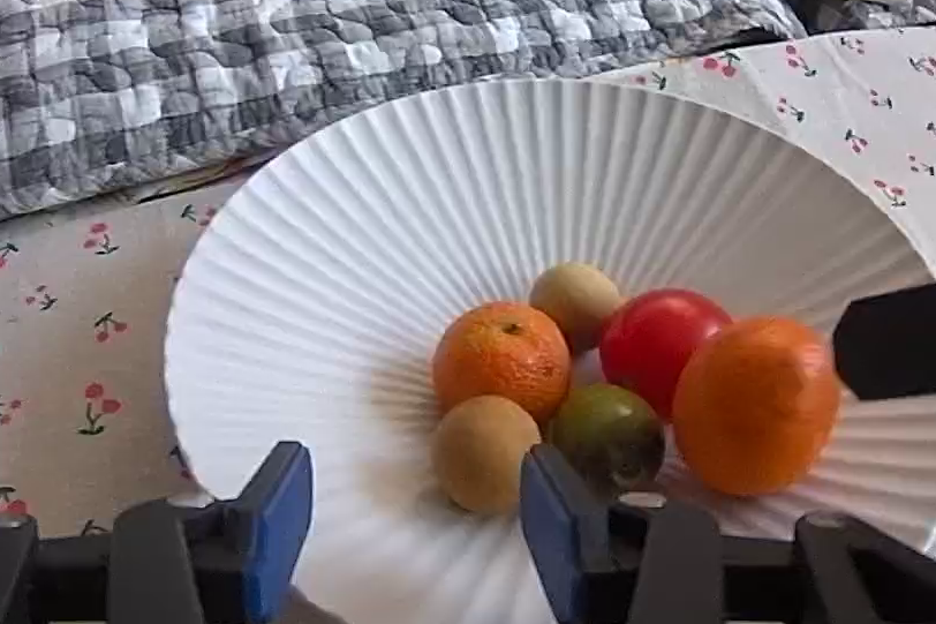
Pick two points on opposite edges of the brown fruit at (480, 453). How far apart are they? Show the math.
Physical size ≈ 2.8 cm
Opposite edges: (461, 510), (501, 396)
Size in the image = √((501 - 461)² + (510 - 396)²) = 121 px
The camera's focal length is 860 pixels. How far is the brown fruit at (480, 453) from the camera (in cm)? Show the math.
Distance = focal length × physical size / size in the image = 860 × 2.8 / 121 = 19.9 cm
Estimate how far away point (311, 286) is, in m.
0.244
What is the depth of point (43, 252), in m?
0.296
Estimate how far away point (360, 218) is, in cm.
26.4
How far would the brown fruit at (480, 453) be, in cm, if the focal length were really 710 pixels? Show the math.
Distance = focal length × physical size / size in the image = 710 × 2.8 / 121 = 16.4 cm
